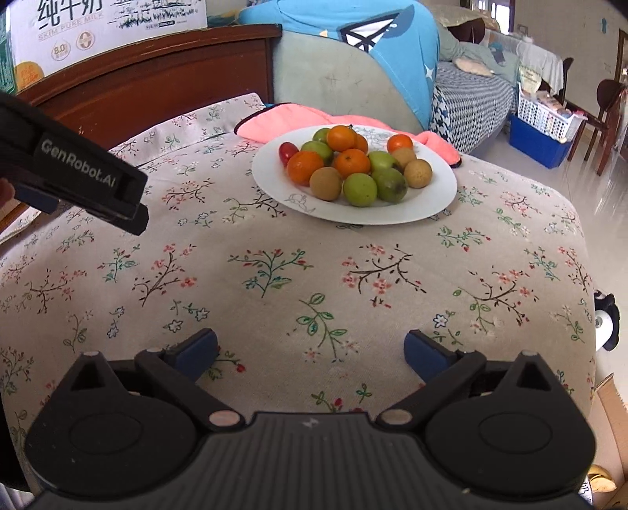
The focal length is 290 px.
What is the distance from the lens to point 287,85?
19.91 inches

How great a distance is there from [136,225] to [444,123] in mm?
523

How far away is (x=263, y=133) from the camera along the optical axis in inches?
14.04

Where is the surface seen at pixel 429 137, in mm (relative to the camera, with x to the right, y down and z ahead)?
(152, -160, 323)

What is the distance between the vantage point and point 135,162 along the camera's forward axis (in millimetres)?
336

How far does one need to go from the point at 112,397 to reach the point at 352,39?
20.37 inches

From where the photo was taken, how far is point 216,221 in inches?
9.32

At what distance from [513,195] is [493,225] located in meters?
0.097

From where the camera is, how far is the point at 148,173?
1.034 ft

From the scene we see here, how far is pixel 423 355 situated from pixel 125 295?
19.3 cm

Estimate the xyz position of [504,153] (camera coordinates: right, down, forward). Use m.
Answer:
(1.075, -0.609, 1.262)

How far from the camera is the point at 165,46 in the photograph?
29.9 centimetres

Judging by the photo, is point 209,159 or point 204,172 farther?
point 209,159

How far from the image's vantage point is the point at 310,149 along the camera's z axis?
0.889 feet

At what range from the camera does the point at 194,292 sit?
7.20 inches

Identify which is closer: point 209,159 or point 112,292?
point 112,292

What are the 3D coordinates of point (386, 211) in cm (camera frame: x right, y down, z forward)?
(6.1, -4.2, 22.3)

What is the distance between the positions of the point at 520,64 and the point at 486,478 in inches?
82.23

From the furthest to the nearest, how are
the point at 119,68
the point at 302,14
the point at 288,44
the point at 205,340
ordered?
the point at 288,44
the point at 302,14
the point at 119,68
the point at 205,340

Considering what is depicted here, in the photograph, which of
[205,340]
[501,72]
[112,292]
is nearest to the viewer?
[205,340]

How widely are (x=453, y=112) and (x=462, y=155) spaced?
0.281 m

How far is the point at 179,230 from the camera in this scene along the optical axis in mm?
230

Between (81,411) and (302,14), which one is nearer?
(81,411)
